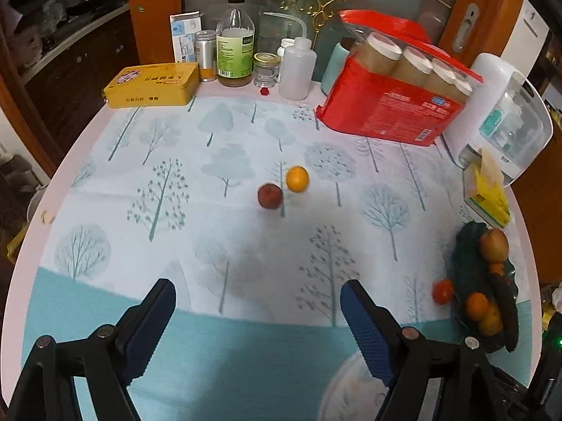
Width-wise, the small orange comes in at 3.3 cm.
Of the dark red fruit and the yellow tin, the camera is farther from the yellow tin.
